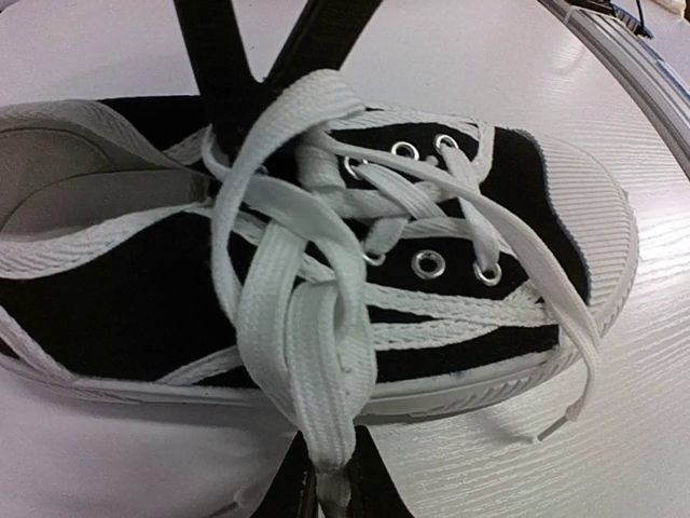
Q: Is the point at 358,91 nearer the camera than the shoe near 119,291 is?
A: No
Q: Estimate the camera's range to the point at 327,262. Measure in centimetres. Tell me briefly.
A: The camera is separated from the point at 327,262 by 7.2cm.
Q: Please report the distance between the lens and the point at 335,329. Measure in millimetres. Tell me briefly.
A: From the viewpoint of this photo, the point at 335,329 is 69mm away.
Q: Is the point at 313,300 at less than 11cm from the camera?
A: Yes
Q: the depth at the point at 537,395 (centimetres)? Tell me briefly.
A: The distance from the camera to the point at 537,395 is 11.2cm.
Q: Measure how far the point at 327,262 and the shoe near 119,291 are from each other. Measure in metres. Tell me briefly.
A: The point at 327,262 and the shoe near 119,291 sit about 0.043m from each other.
